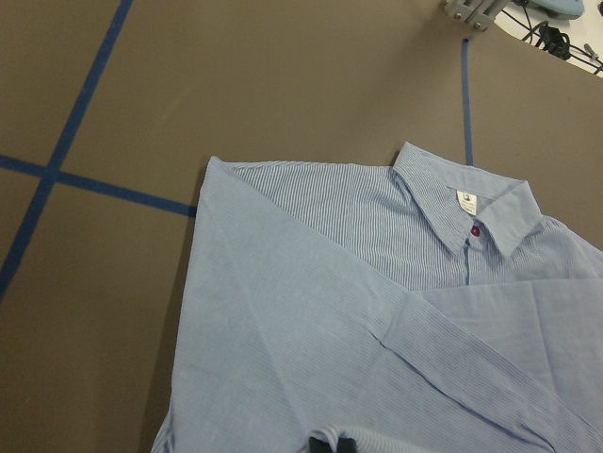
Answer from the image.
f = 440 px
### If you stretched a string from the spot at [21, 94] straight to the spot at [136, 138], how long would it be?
93 mm

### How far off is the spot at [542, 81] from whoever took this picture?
619 mm

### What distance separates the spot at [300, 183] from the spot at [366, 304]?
127 mm

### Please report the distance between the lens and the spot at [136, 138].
373 mm

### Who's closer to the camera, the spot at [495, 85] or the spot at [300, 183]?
the spot at [300, 183]

